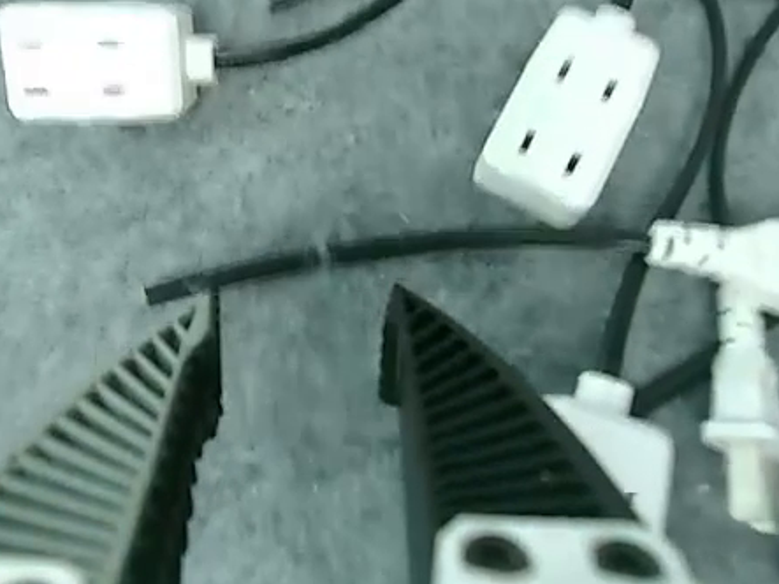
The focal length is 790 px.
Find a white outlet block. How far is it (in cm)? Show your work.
Location: (95, 62)
Edge pixels: (2, 63), (215, 63)
Span in the image = 215 − 2 = 213 px
Real span ≈ 5.7 cm
Depth = focal length × real span ÷ span in the image = 790 × 5.7 ÷ 213 = 21.1 cm
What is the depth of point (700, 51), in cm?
22.0
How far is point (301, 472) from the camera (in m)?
0.20
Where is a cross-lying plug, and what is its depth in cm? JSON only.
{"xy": [764, 262], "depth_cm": 17.9}
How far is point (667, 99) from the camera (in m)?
0.22
